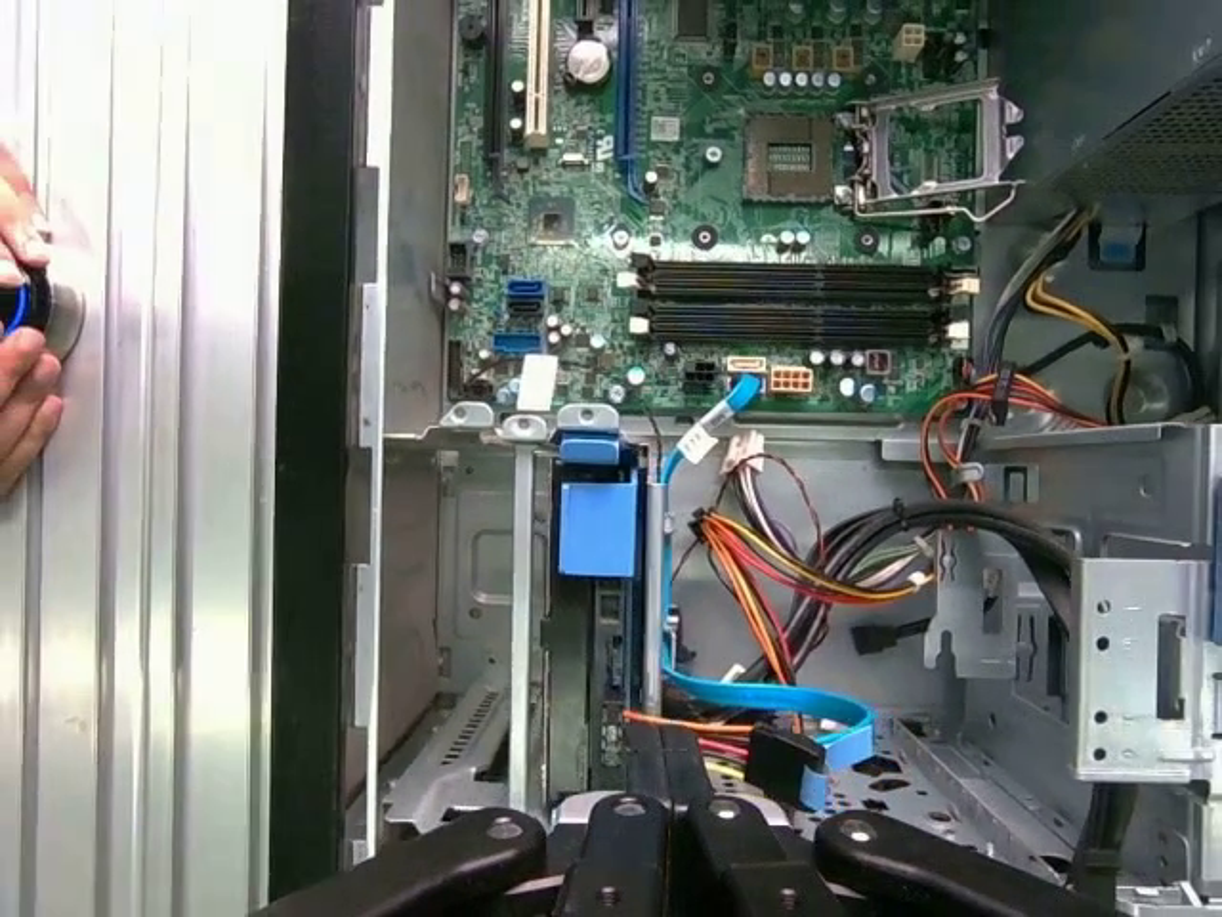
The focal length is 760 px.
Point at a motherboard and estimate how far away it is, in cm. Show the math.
Position in the image: (701, 199)
Edge pixels: (452, 204), (971, 208)
Apparent span = sqrt((971 - 452)^2 + (208 - 204)^2) = 519 px
Real span: about 23.3 cm
Distance = focal length * real span / apparent span = 760 * 23.3 / 519 = 34.1 cm
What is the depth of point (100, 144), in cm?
37.6
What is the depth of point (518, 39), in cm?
34.7
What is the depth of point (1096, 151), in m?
0.273
